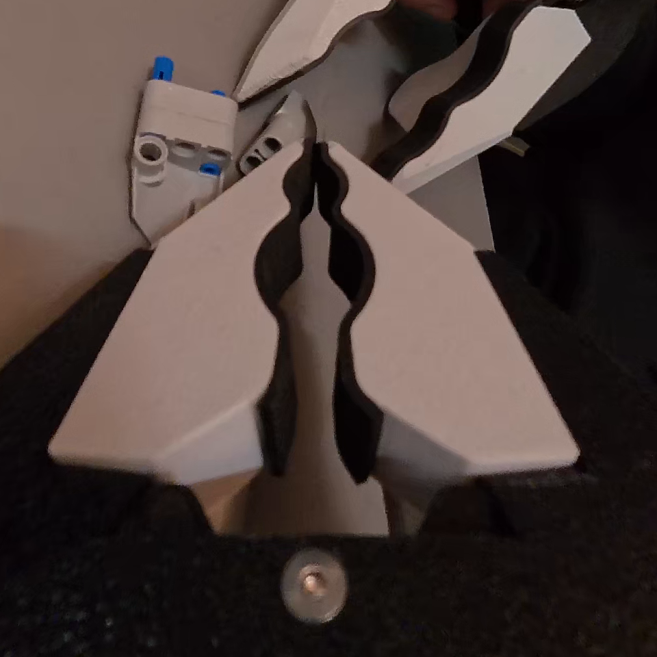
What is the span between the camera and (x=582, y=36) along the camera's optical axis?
167 mm

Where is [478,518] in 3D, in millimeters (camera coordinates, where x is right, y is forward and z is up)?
(16, 65, -19)

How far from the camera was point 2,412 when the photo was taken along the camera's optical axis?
73 mm

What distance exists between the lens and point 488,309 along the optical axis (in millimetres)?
87

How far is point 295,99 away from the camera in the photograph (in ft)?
0.552

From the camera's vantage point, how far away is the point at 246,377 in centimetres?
7.7

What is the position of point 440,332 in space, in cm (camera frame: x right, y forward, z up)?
(1.6, 8.4, 0.1)

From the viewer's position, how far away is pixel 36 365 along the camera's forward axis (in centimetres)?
7.8

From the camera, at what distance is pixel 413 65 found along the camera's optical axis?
0.783 feet

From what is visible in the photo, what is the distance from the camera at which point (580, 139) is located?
1.107 ft

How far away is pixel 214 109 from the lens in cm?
12.8

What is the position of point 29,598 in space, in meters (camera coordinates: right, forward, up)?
(-0.027, 0.055, -0.023)
